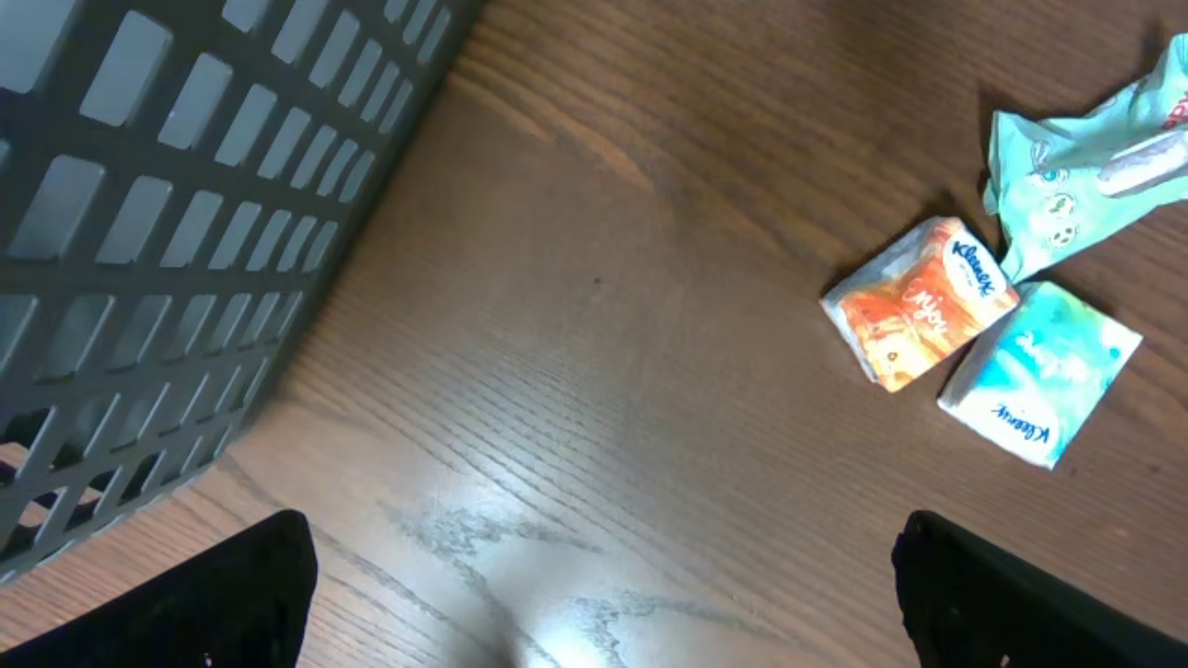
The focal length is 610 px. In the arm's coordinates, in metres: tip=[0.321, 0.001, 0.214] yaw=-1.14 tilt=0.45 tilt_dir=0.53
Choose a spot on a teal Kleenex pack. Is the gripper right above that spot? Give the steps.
Teal Kleenex pack: at (1036, 372)
Spot straight below the gripper: (615, 399)
Error right in the picture ≈ 0.194 m
Error up in the picture ≈ 0.019 m
Picture right, in the arm's axes = (cos(yaw), sin(yaw)) = (cos(-1.14), sin(-1.14)) = (0.418, -0.909)
Picture up, in the arm's axes = (-sin(yaw), cos(yaw)) = (0.909, 0.418)
Move = error right × picture right + error up × picture up = 0.194 × (0.418, -0.909) + 0.019 × (0.909, 0.418) = (0.098, -0.168) m
Target = tip + move = (0.321, 0.001) + (0.098, -0.168) = (0.419, -0.167) m
Length of the move = √(0.098² + (-0.168)²) = 0.194 m
Lined up (within 0.02 m)? 0.194 ≥ 0.02, so no
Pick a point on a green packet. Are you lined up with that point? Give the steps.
Green packet: at (1086, 169)
Spot straight below the gripper: (615, 399)
Error right in the picture ≈ 0.207 m
Error up in the picture ≈ 0.108 m
Picture right, in the arm's axes = (cos(yaw), sin(yaw)) = (cos(-1.14), sin(-1.14)) = (0.418, -0.909)
Picture up, in the arm's axes = (-sin(yaw), cos(yaw)) = (0.909, 0.418)
Move = error right × picture right + error up × picture up = 0.207 × (0.418, -0.909) + 0.108 × (0.909, 0.418) = (0.185, -0.143) m
Target = tip + move = (0.321, 0.001) + (0.185, -0.143) = (0.506, -0.142) m
Length of the move = √(0.185² + (-0.143)²) = 0.234 m
Lined up (within 0.02 m)? 0.234 ≥ 0.02, so no
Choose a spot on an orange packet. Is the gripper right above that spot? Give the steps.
Orange packet: at (925, 295)
Spot straight below the gripper: (615, 399)
Error right in the picture ≈ 0.141 m
Error up in the picture ≈ 0.053 m
Picture right, in the arm's axes = (cos(yaw), sin(yaw)) = (cos(-1.14), sin(-1.14)) = (0.418, -0.909)
Picture up, in the arm's axes = (-sin(yaw), cos(yaw)) = (0.909, 0.418)
Move = error right × picture right + error up × picture up = 0.141 × (0.418, -0.909) + 0.053 × (0.909, 0.418) = (0.107, -0.106) m
Target = tip + move = (0.321, 0.001) + (0.107, -0.106) = (0.428, -0.105) m
Length of the move = √(0.107² + (-0.106)²) = 0.151 m
Lined up (within 0.02 m)? 0.151 ≥ 0.02, so no
